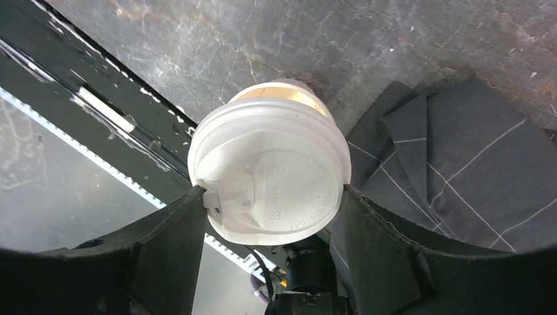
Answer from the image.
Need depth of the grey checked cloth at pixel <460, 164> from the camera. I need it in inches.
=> 10.1 in
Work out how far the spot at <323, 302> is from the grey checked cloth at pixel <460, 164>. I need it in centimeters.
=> 18.2 cm
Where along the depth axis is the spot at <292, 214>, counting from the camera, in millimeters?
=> 149 mm
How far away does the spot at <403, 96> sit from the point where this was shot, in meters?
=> 0.281 m
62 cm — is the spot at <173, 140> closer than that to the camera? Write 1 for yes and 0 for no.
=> 1
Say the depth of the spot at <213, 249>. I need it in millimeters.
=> 396 mm
